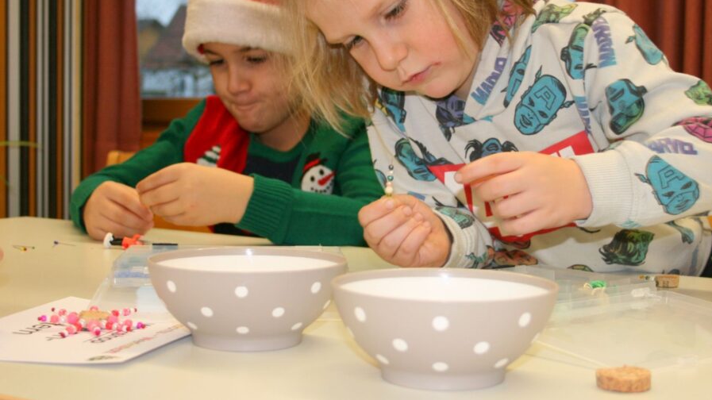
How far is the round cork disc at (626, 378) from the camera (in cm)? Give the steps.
Endpoints: (595, 379), (651, 379)
Physical span ≈ 3.3 cm
Apparent span = 651 - 595 = 56 px
Focal length ≈ 830 px
Depth = focal length * physical span / apparent span = 830 * 3.3 / 56 = 48.9 cm
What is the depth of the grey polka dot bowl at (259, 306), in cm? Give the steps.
Endpoints: (147, 266), (347, 266)
Physical span ≈ 13.6 cm
Apparent span = 347 - 147 = 200 px
Depth = focal length * physical span / apparent span = 830 * 13.6 / 200 = 56.4 cm
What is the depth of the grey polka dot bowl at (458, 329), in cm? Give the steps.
Endpoints: (333, 301), (556, 301)
Physical span ≈ 12.8 cm
Apparent span = 556 - 333 = 223 px
Depth = focal length * physical span / apparent span = 830 * 12.8 / 223 = 47.6 cm
